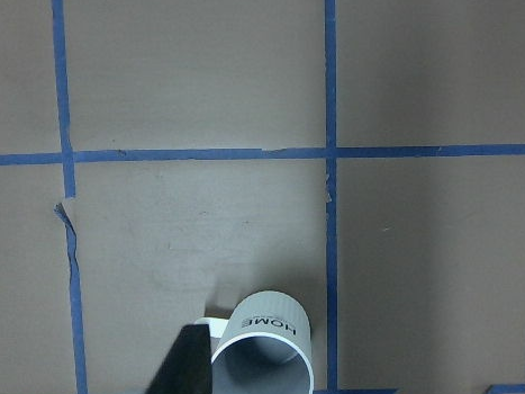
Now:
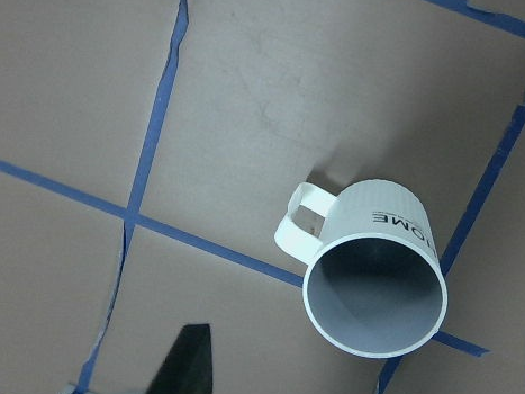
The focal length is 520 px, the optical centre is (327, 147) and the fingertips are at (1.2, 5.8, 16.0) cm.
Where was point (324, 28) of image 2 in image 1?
[172, 203]
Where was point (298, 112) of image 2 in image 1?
[178, 267]
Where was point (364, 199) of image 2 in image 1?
[241, 313]
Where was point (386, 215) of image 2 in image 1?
[251, 319]
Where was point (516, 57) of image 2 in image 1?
[310, 173]
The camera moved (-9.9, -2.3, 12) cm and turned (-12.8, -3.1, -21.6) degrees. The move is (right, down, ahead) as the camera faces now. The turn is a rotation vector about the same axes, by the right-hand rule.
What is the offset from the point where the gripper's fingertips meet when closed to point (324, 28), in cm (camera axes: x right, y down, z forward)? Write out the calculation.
Same point in image 1: (172, 203)
Lens distortion: small
Without the rotation = (172, 203) rotated by (12.8, 3.1, 21.6) degrees = (212, 33)
Disparity in x = 212 - 324 = -112 px
Pixels from centre = 212 - 327 = -115 px
Depth = (focal length * move right - pixels from centre * move ahead) / disparity = (520 * (-9.9) - (-115) * 12) / (-112) = (-5148 - (-1380)) / (-112) = -3768 / (-112) = 33.6 cm
Right of the camera = (x - centre x) * depth / focal length = (324 - 327) * 33.6 / 520 = -0.2 cm
Down from the camera = (y - centre y) * depth / focal length = (28 - 147) * 33.6 / 520 = -7.7 cm
Offset = (right, down, depth) - fingertips = (-0.2, -7.7, 33.6) - (1.2, 5.8, 16.0) = (-1.4, -13.5, 17.6) cm
If I closed now, would that point be between the fingertips? no
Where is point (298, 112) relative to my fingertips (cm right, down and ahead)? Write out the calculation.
Same point in image 1: (178, 267)
Lens distortion: small
Without the rotation = (178, 267) rotated by (12.8, 3.1, 21.6) degrees = (198, 95)
Disparity in x = 198 - 298 = -100 px
Pixels from centre = 198 - 327 = -129 px
Depth = (focal length * move right - pixels from centre * move ahead) / disparity = (520 * (-9.9) - (-129) * 12) / (-100) = (-5148 - (-1548)) / (-100) = -3600 / (-100) = 36.0 cm
Right of the camera = (x - centre x) * depth / focal length = (298 - 327) * 36.0 / 520 = -2.0 cm
Down from the camera = (y - centre y) * depth / focal length = (112 - 147) * 36.0 / 520 = -2.4 cm
Offset = (right, down, depth) - fingertips = (-2.0, -2.4, 36.0) - (1.2, 5.8, 16.0) = (-3.2, -8.2, 20.0) cm
If I closed now, would that point be between the fingertips? no
